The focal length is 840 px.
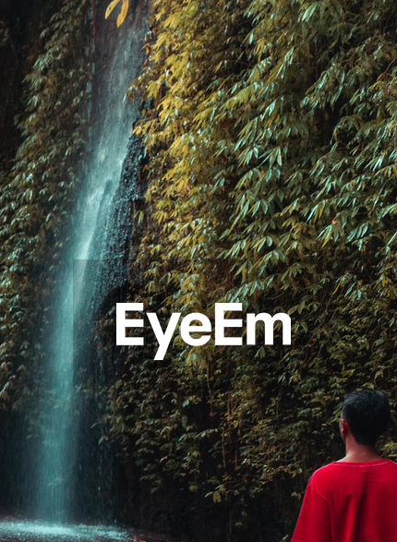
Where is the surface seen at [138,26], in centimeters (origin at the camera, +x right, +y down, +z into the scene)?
(-75, -303, 1065)

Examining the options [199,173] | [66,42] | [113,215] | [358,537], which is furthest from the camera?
[66,42]

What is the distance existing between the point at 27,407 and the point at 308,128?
5.52 metres

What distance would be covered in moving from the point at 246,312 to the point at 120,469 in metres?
2.89

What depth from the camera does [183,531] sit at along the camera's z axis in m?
8.26

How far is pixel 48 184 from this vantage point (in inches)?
441

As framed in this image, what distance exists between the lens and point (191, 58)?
27.0ft

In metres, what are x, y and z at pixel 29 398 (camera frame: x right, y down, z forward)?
(-2.11, 1.59, 10.38)

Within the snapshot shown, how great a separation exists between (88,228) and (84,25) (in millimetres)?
3165

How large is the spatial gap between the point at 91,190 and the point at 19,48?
3.55 meters

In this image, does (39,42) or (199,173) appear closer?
(199,173)

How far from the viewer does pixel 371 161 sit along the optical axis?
238 inches

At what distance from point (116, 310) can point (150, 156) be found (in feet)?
5.69

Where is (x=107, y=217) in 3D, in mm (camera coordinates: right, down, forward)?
(-1079, -628, 10011)

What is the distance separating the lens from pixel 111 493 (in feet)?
30.3

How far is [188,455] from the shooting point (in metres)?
8.11

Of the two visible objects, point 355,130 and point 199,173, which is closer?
point 355,130

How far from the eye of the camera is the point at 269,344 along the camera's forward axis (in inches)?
287

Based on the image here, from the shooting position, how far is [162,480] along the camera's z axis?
8553 millimetres

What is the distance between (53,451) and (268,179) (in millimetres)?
4952

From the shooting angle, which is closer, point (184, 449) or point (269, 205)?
point (269, 205)

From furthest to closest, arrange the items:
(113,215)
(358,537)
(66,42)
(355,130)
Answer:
(66,42) → (113,215) → (355,130) → (358,537)

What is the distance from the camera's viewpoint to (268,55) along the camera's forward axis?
724 cm
